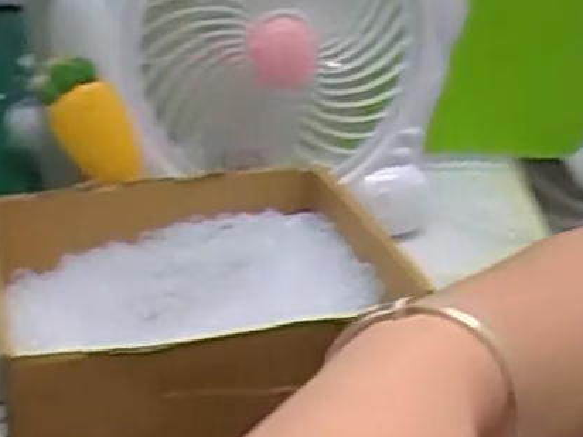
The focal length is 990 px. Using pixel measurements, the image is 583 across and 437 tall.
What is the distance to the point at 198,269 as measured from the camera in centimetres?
56.5

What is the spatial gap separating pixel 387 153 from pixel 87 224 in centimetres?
20.5

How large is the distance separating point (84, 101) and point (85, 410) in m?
0.195

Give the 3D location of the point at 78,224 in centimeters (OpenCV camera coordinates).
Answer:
(-12.4, 0.3, 56.6)

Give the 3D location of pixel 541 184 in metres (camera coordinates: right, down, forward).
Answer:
(0.251, -0.035, 1.037)

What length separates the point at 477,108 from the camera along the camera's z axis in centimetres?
72.2

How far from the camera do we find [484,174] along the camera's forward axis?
2.513 ft

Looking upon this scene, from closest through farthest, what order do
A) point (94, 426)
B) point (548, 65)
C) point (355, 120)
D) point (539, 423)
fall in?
point (539, 423), point (94, 426), point (355, 120), point (548, 65)

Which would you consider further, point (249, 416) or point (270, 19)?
point (270, 19)

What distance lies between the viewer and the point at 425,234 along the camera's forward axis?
66.8 cm

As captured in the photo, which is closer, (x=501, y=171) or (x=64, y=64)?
(x=64, y=64)

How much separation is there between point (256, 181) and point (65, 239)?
11.9 cm

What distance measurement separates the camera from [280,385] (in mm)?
456

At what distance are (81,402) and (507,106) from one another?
0.426 m

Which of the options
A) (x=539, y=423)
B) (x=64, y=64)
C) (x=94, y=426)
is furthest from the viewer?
(x=64, y=64)

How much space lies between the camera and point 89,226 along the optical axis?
57.0 centimetres

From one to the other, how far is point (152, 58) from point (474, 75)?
23.4 cm

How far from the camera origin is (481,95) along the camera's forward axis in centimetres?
71.7

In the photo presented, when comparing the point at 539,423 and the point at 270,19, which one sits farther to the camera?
the point at 270,19

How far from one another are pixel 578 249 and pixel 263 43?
0.254 m

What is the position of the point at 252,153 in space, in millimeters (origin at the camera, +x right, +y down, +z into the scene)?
(-28, -46, 702)

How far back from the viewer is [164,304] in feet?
1.785

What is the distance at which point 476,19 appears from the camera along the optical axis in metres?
0.671
